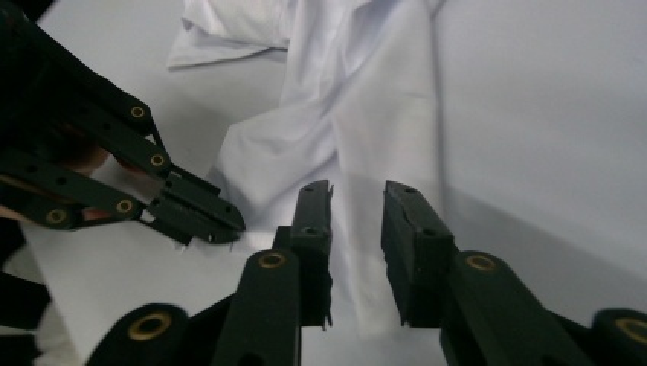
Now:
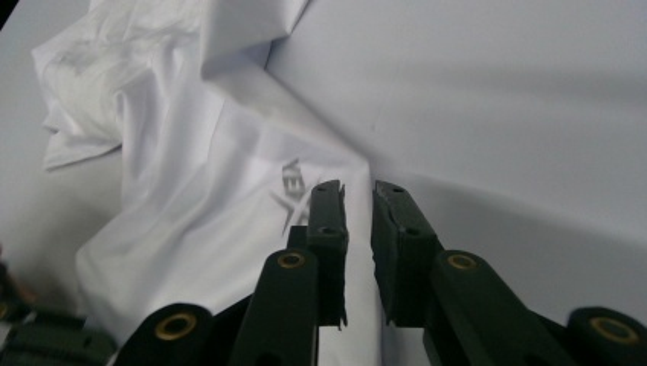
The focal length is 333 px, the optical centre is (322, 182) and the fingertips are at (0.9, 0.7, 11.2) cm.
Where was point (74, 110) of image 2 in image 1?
[223, 4]
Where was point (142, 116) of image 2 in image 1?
[311, 19]
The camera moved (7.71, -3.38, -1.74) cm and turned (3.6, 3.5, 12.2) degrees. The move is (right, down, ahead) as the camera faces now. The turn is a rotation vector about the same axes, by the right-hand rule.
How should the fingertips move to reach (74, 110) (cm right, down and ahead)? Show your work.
In image 1: (223, 4)
Lens distortion: small
Without the rotation = (223, 4) rotated by (-3.6, -3.5, -12.2) degrees = (170, 53)
Parallax in x = 170 − 74 = 96 px
Pixels from centre = 170 − 322 = -152 px
Depth = (focal length × move right − pixels from centre × move ahead) / parallax = (333 × 7.71 − (-152) × (-1.74)) / 96 = (2567.43 − 264.48) / 96 = 2302.95 / 96 = 24.0 cm
Right of the camera ≈ -18.1 cm
Down from the camera ≈ -5.3 cm
From the fingertips = (right, down, depth) − fingertips = (-18.1, -5.3, 24.0) − (0.9, 0.7, 11.2) = (-19.0, -6.0, 12.8) cm
Would closing now pinch that exact spot? no
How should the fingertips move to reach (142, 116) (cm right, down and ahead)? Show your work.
In image 1: (311, 19)
Lens distortion: small
Without the rotation = (311, 19) rotated by (-3.6, -3.5, -12.2) degrees = (260, 51)
Parallax in x = 260 − 142 = 118 px
Pixels from centre = 260 − 322 = -62 px
Depth = (focal length × move right − pixels from centre × move ahead) / parallax = (333 × 7.71 − (-62) × (-1.74)) / 118 = (2567.43 − 107.88) / 118 = 2459.55 / 118 = 20.8 cm
Right of the camera ≈ -11.4 cm
Down from the camera ≈ -4.2 cm
From the fingertips = (right, down, depth) − fingertips = (-11.4, -4.2, 20.8) − (0.9, 0.7, 11.2) = (-12.3, -4.9, 9.6) cm
Would closing now pinch that exact spot? no
